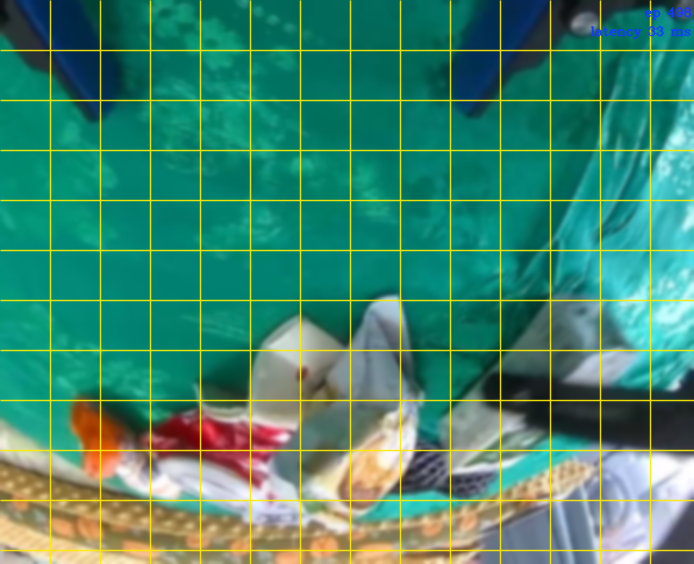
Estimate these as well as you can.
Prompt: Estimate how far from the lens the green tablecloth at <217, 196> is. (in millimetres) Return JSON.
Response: {"result_mm": 124}

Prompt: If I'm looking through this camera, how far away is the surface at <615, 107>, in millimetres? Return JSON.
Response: {"result_mm": 115}

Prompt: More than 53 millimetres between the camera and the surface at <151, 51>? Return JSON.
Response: {"result": true}

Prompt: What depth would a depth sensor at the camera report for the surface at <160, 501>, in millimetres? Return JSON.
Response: {"result_mm": 379}

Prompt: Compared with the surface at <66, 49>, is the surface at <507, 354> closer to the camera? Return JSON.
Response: {"result": false}

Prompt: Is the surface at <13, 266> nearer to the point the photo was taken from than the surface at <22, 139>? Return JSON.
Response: {"result": false}

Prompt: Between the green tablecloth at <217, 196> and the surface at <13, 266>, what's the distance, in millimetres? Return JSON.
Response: {"result_mm": 99}

